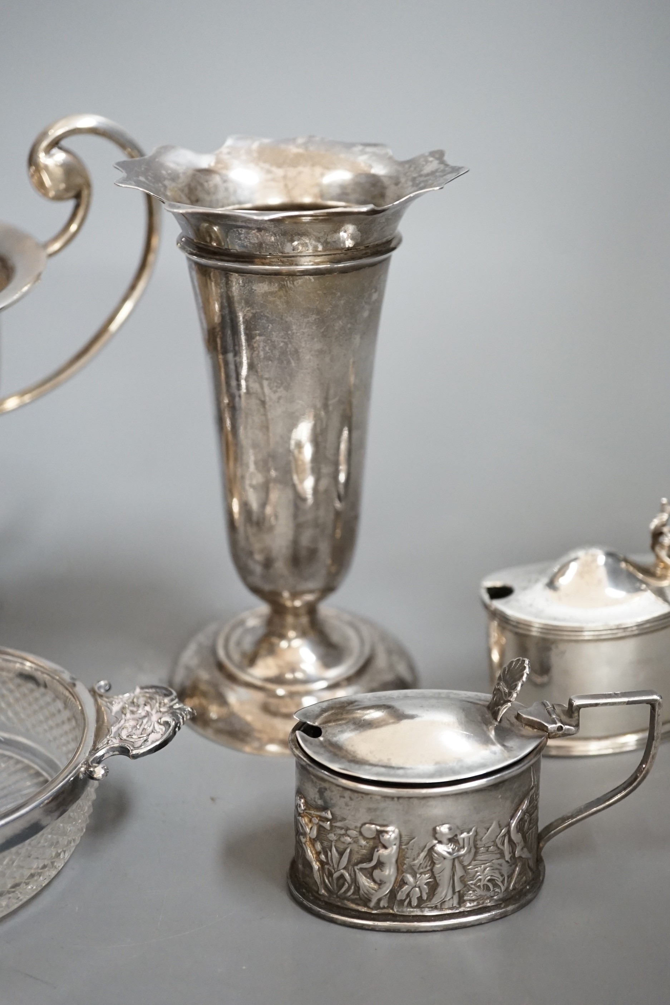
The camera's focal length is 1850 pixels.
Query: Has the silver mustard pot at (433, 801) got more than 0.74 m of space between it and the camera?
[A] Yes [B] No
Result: B
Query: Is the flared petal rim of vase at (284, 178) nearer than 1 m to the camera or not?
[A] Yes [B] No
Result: A
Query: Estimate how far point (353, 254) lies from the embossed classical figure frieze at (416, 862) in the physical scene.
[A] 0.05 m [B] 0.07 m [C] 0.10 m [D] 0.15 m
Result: D
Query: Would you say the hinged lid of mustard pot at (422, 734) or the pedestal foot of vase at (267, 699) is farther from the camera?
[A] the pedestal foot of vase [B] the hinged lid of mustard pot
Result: A
